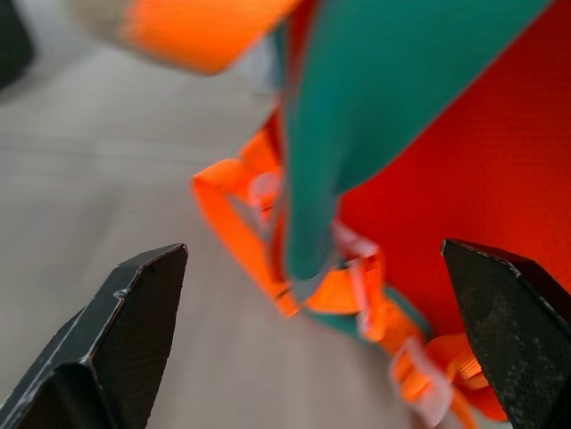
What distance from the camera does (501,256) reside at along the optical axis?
0.080m

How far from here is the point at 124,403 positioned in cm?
6.4

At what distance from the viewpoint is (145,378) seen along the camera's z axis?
7.2 centimetres

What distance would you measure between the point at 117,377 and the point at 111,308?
12mm

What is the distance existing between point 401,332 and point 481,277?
11.4cm

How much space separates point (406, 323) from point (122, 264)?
156mm

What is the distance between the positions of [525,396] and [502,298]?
0.062 feet

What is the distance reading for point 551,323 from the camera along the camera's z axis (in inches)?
2.47

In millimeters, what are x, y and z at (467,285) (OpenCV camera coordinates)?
(48, 18, 90)

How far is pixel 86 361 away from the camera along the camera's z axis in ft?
0.184

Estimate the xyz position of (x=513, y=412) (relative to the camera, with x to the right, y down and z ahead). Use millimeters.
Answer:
(48, 41, 72)

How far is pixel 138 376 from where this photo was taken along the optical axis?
69 mm

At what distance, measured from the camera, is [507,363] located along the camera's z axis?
7.4 cm

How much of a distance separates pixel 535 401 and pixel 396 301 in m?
0.123

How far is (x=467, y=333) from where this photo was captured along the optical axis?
0.295ft

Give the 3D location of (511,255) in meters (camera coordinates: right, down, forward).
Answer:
(0.053, 0.009, 0.080)

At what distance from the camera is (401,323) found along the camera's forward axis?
0.187m
